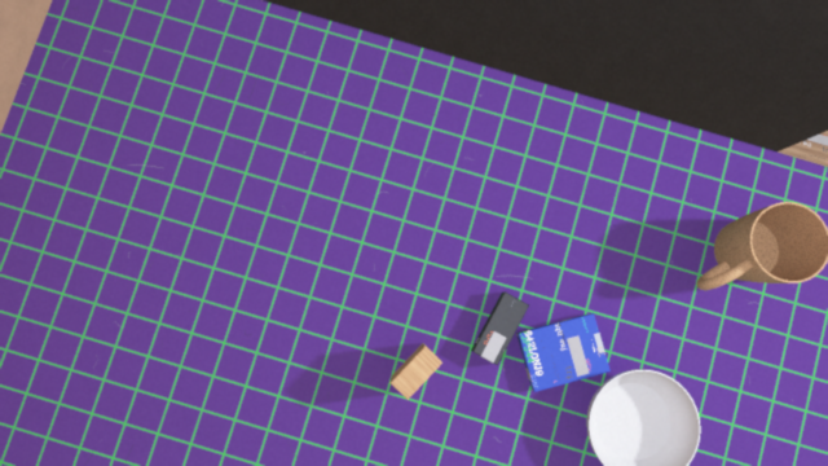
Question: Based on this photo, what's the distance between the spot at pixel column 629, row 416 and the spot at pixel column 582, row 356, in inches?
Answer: 2.9

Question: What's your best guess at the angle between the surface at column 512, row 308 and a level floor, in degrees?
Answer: 0

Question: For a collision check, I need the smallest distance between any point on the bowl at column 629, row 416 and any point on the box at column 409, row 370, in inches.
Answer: 5.7

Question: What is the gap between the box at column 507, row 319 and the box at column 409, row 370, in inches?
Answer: 1.3

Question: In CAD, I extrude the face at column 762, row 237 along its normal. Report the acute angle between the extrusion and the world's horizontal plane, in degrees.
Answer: 90

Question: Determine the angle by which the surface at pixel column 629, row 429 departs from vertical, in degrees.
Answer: 90

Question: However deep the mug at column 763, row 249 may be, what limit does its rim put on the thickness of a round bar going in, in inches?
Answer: 2.7

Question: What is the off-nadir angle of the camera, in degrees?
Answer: 7

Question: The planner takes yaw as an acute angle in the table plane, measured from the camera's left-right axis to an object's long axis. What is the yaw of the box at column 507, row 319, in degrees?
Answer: 61

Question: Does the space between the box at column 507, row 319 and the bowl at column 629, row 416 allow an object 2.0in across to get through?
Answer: Yes

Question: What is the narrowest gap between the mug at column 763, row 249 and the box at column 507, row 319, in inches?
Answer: 6.1

